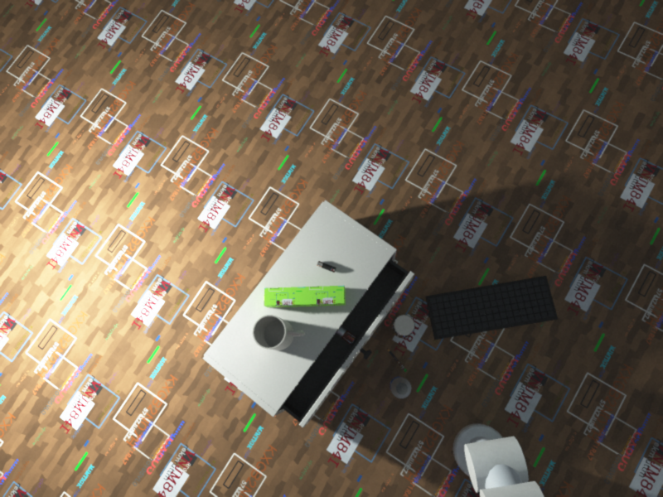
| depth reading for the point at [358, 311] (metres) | 1.4 |
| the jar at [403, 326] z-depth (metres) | 1.4 |
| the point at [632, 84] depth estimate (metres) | 1.6 |
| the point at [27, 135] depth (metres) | 1.7 |
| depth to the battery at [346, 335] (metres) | 1.3 |
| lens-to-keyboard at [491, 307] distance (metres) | 1.4 |
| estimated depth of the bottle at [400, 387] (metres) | 1.3 |
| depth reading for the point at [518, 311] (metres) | 1.4 |
